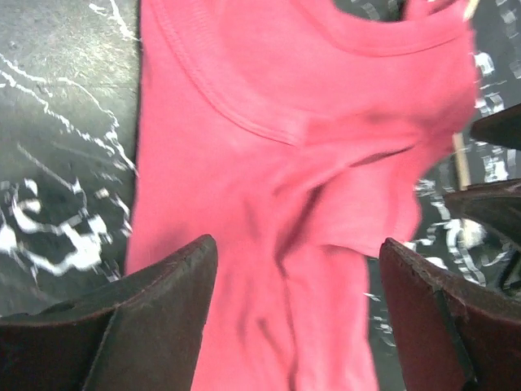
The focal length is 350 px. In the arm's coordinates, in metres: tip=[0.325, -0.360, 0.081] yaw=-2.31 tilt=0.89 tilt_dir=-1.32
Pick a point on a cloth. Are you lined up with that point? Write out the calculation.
Cloth: at (307, 101)
Spot straight below the gripper: (244, 218)
Offset right in the image ≈ 0.044 m
Offset up in the image ≈ 0.065 m
Image right, in the arm's axes = (cos(yaw), sin(yaw)) = (cos(-2.31), sin(-2.31)) = (-0.674, -0.739)
Image up, in the arm's axes = (-sin(yaw), cos(yaw)) = (0.739, -0.674)
Move = offset right · image right + offset up · image up = 0.044 · (-0.674, -0.739) + 0.065 · (0.739, -0.674) = (0.018, -0.076) m
New position = tip + move = (0.325, -0.360) + (0.018, -0.076) = (0.343, -0.436) m
Length of the move = √(0.018² + (-0.076)²) = 0.078 m
Lined up (within 0.02 m)? 0.078 ≥ 0.02, so no
